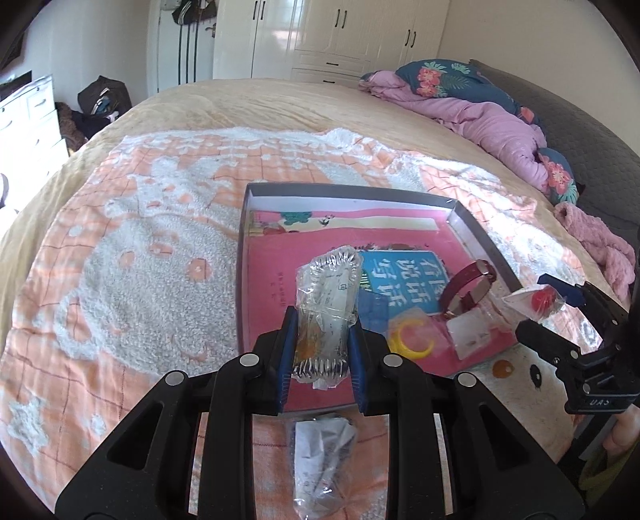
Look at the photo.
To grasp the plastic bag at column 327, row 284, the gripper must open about 0.026 m.
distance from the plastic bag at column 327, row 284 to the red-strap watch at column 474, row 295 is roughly 0.189 m
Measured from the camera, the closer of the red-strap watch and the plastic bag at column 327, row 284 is the plastic bag.
